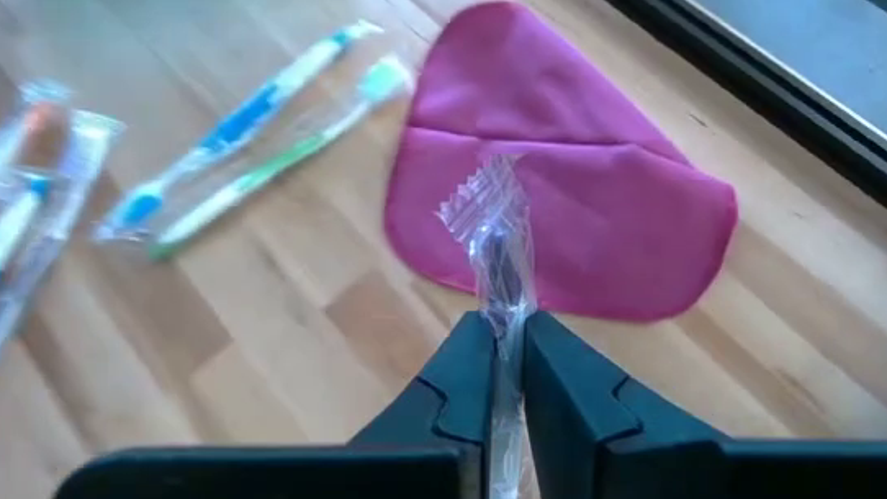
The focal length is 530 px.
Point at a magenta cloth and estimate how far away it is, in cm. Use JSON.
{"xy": [634, 216], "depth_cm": 28.7}
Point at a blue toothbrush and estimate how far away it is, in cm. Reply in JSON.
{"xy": [238, 130], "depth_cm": 32.9}
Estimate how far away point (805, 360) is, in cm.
27.5
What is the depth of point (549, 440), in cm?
7.8
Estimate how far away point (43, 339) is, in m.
0.286
